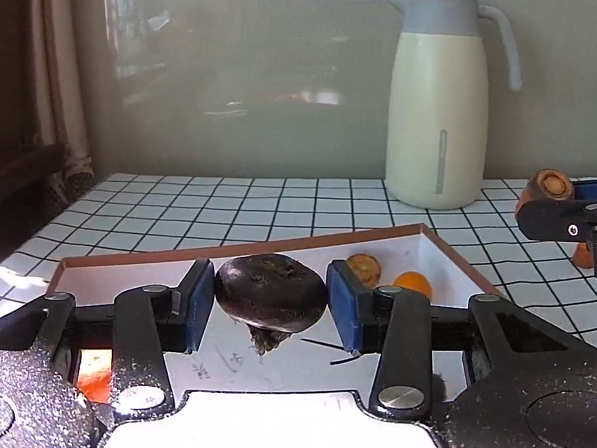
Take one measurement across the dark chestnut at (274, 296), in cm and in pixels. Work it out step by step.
Actual size ~ 3.0 cm
Opposite edges: (242, 257), (303, 331)
Size in the image = sqrt((303 - 242)**2 + (331 - 257)**2) = 96 px
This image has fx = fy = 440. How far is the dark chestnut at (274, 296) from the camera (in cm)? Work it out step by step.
Depth = focal length * actual size / size in the image = 440 * 3.0 / 96 = 13.8 cm
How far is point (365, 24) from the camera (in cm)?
60.5
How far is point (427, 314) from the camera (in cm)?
8.8
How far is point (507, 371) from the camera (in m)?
0.06
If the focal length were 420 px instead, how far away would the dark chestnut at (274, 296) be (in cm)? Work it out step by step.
Depth = focal length * actual size / size in the image = 420 * 3.0 / 96 = 13.1 cm
